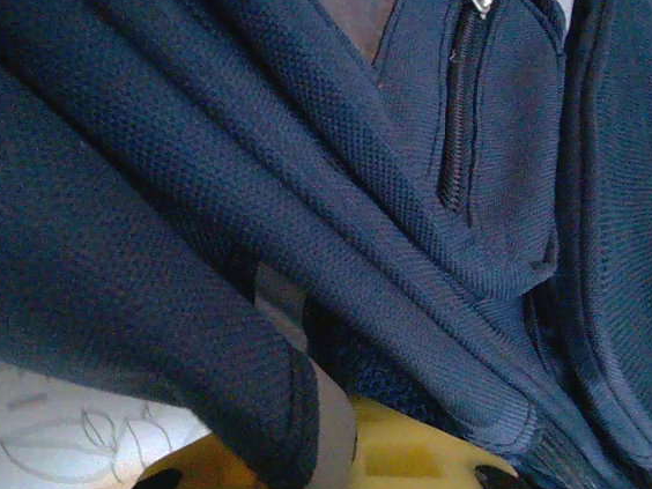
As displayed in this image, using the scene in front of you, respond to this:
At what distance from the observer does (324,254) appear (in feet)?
0.265

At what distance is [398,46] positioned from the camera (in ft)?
0.427

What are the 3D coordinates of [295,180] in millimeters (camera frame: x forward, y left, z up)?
(77, 5, 11)

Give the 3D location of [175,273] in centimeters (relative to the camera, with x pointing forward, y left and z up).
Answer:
(6.2, 2.1, -0.4)

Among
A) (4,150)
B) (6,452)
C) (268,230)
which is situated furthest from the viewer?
(6,452)

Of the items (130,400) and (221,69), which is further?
(130,400)

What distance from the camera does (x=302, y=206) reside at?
0.259 ft

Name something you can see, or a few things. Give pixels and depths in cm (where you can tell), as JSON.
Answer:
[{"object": "zip", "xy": [456, 126]}, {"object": "student bag", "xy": [177, 183], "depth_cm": 6.8}]

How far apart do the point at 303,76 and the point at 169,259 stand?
38mm

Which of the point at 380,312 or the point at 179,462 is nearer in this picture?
the point at 179,462

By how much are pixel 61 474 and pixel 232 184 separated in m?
0.089

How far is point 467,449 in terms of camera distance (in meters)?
0.068

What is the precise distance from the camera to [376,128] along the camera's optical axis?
0.084m

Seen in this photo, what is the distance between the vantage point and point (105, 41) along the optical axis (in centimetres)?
6.1

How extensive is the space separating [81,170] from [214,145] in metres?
0.019

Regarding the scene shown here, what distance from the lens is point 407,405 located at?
0.317 ft

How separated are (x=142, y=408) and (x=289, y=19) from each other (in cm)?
10.4

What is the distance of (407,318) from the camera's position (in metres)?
0.091
